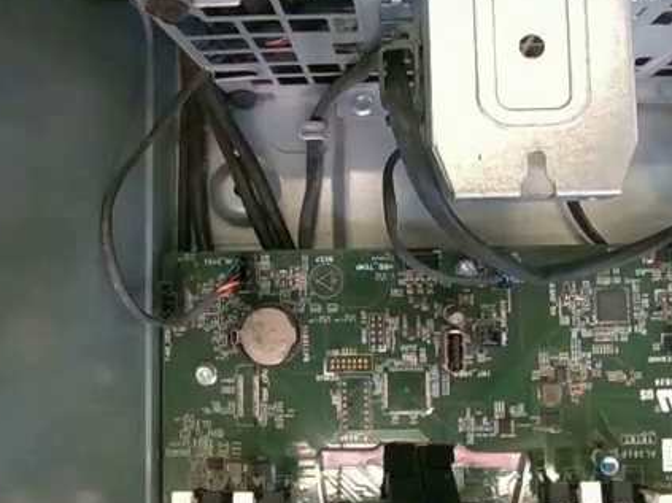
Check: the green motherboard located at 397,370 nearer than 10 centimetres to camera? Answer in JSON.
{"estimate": false}
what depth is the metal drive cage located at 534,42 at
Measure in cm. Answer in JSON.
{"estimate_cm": 14.6}
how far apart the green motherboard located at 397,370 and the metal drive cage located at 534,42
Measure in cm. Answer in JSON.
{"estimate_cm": 12.5}
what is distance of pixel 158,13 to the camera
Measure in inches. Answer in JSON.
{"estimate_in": 6.5}
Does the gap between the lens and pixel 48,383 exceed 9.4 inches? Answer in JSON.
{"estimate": false}
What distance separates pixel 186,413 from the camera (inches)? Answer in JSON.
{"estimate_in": 9.2}
